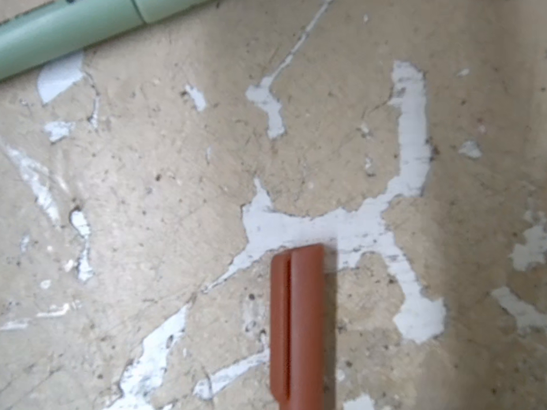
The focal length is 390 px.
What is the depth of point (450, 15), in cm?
11.0
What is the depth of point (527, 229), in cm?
10.4
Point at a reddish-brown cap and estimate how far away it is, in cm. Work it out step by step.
Position in the image: (298, 301)
Edges: (271, 336), (323, 337)
Apparent span = sqrt((323 - 271)^2 + (337 - 336)^2) = 52 px
Physical span: about 1.2 cm
Distance from the camera = focal length * physical span / apparent span = 390 * 1.2 / 52 = 9.0 cm
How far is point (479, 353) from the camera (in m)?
0.101
